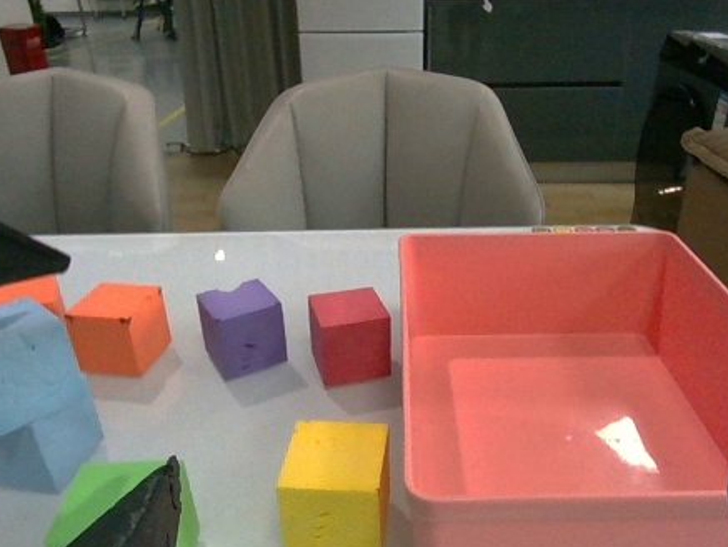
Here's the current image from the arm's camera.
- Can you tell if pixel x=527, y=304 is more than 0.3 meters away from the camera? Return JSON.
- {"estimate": true}
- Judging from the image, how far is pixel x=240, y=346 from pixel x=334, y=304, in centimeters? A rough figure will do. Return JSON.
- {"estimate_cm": 9}
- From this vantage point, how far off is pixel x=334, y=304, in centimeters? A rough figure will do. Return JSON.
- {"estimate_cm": 57}
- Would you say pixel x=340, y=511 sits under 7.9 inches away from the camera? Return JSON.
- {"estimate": false}
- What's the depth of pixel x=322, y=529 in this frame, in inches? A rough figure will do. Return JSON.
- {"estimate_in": 15}
